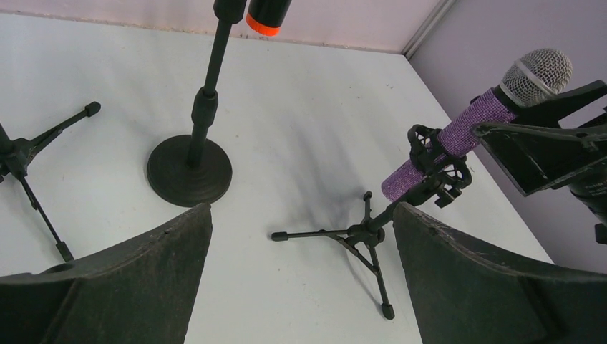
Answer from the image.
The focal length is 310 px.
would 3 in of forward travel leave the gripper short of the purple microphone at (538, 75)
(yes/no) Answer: Yes
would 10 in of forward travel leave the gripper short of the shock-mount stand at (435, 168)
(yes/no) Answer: No
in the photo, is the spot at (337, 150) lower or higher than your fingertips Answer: Higher
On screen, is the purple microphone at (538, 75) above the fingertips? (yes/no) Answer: Yes
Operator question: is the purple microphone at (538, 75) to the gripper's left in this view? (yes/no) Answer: No
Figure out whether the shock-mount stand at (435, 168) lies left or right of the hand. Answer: Right
